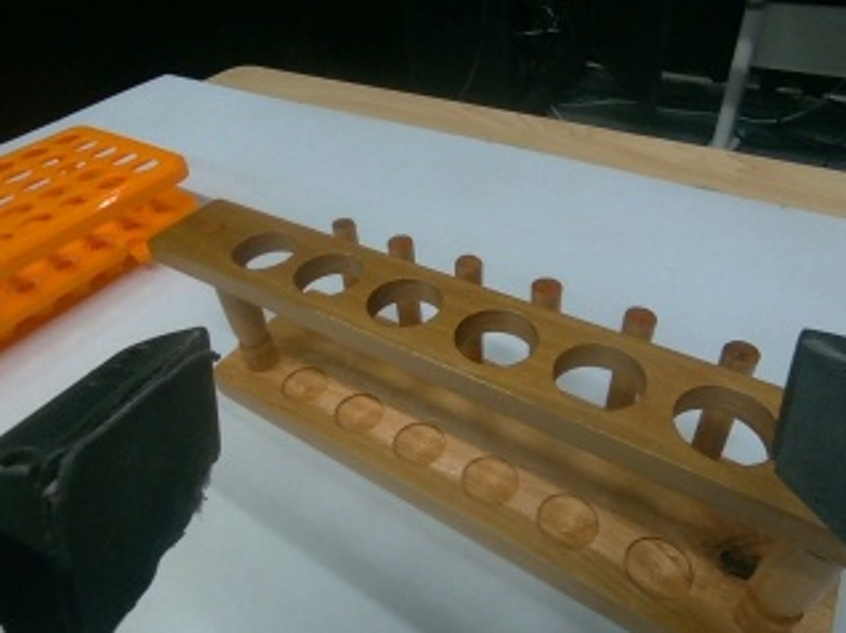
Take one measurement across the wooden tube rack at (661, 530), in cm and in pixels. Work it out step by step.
True size: about 22.4 cm
Edges: (202, 208), (835, 570)
Size in the image = sqrt((835 - 202)^2 + (570 - 208)^2) = 729 px
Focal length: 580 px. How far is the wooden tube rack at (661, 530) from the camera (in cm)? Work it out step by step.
Distance = focal length * true size / size in the image = 580 * 22.4 / 729 = 17.8 cm
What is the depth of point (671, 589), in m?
0.17
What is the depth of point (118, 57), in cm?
119.0
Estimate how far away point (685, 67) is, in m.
2.01
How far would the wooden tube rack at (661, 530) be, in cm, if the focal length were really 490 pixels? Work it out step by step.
Distance = focal length * true size / size in the image = 490 * 22.4 / 729 = 15.1 cm
